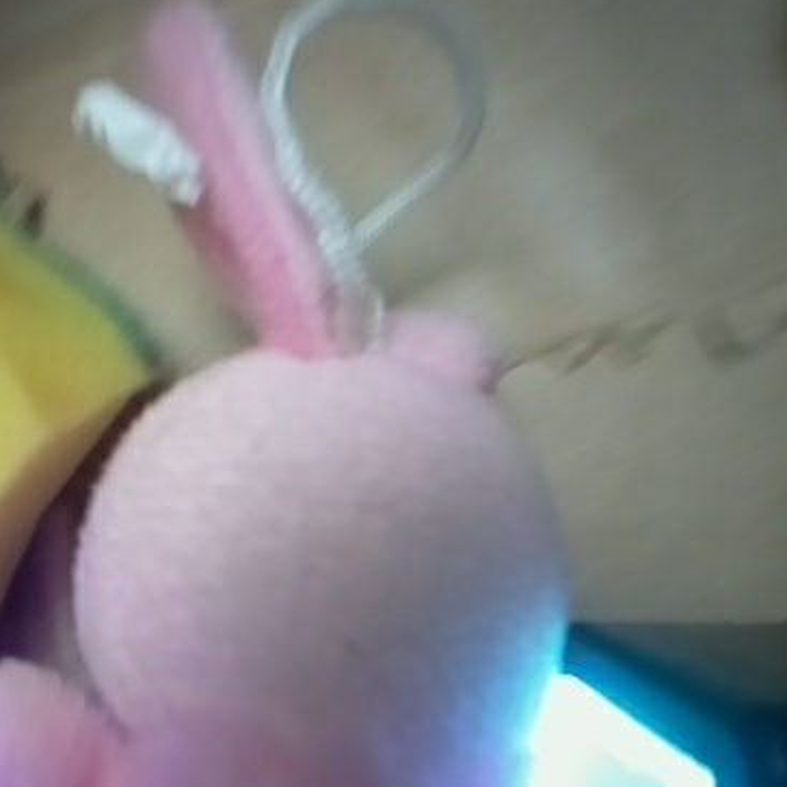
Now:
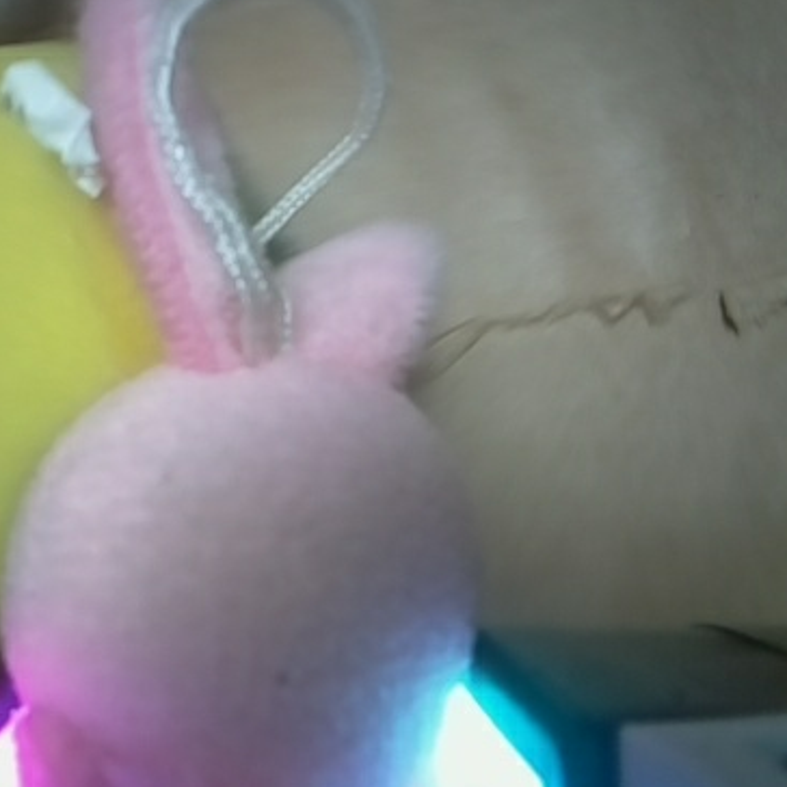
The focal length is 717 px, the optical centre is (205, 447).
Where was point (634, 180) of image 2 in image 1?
[569, 198]
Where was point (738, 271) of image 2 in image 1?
[719, 287]
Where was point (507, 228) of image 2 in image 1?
[422, 270]
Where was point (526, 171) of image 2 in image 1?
[436, 204]
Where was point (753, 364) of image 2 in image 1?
[764, 398]
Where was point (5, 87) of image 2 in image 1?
moved
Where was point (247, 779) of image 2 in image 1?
moved
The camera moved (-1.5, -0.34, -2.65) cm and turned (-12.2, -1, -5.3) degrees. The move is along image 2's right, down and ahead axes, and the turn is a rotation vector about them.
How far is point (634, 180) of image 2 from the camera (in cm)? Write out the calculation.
Match in image 1: (569, 198)
Lens distortion: too large to triangulate
Estimated depth ≈ 10.3 cm
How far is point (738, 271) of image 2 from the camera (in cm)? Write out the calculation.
Match in image 1: (719, 287)
Lens distortion: too large to triangulate
Estimated depth ≈ 10.0 cm
